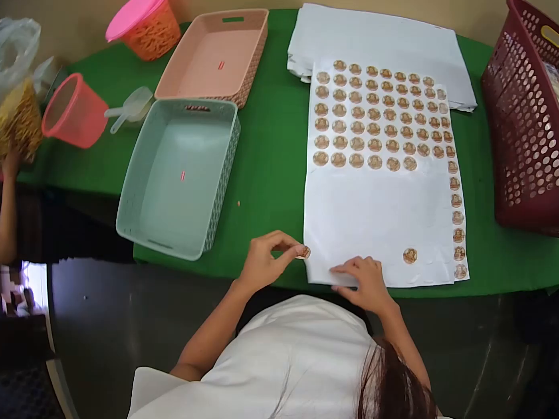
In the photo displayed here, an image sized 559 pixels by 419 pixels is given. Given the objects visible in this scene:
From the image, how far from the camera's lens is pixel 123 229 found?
45.5 cm

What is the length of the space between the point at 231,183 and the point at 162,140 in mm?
216

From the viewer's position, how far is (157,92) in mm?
491

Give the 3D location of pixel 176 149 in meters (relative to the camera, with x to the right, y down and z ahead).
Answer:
(-0.253, -0.143, 0.548)

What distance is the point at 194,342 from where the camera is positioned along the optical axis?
0.325m

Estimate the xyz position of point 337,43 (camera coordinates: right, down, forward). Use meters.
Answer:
(0.142, -0.431, 0.515)

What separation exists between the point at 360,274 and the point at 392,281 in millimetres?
80

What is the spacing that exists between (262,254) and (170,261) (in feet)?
0.897

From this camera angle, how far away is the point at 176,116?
0.525m

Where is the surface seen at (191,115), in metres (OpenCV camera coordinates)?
(-0.210, -0.217, 0.520)

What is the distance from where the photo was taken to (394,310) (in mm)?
356

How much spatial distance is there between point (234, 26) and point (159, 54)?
0.280 m

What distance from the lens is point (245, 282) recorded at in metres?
0.347

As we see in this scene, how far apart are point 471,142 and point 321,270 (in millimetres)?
468

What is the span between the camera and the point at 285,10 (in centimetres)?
53.5

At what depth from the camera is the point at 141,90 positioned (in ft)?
1.722

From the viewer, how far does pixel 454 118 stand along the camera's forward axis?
1.477ft

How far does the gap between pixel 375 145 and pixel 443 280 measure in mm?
315
